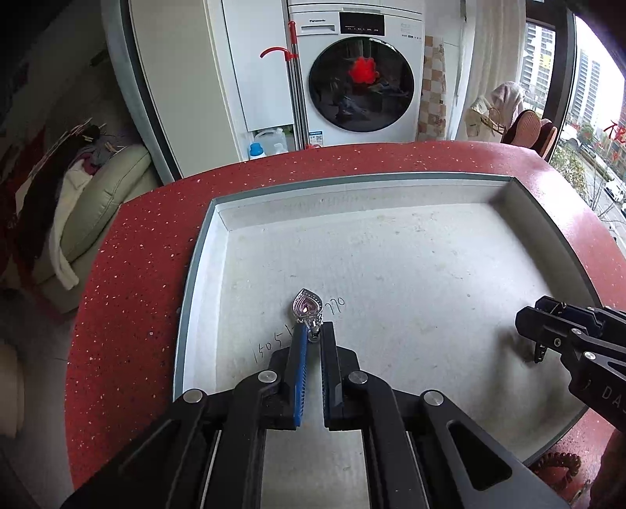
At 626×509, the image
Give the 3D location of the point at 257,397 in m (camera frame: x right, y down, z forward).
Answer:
(-0.017, 0.039, 0.063)

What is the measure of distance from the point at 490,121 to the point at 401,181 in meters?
0.906

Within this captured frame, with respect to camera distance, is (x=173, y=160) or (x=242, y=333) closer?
(x=242, y=333)

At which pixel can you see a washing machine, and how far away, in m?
[360, 74], 0.793 m

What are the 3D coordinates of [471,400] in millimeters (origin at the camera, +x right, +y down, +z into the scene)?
(89, 76, 101)

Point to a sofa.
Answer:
(102, 204)

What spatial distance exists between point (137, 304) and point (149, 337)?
0.039 meters

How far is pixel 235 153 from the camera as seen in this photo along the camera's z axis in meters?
0.790

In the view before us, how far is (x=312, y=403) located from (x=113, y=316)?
0.189 meters

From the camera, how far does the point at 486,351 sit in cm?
11.6

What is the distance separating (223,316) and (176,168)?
0.910 m

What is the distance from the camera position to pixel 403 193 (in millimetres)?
186

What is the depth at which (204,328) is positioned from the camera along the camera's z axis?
128 millimetres

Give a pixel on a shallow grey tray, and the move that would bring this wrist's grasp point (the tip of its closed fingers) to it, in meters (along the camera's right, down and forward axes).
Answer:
(204, 234), offset (-0.076, -0.057, 0.021)

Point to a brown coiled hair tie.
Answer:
(559,461)

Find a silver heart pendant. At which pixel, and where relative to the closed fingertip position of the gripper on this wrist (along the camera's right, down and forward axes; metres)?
(307, 305), offset (-0.005, -0.012, 0.012)

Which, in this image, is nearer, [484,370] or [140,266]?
[484,370]

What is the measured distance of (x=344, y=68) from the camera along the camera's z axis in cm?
76.6

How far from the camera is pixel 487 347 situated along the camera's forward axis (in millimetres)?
117

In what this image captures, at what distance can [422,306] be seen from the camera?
14.0 centimetres

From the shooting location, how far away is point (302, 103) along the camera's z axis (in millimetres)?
778

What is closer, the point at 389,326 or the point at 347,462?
the point at 347,462
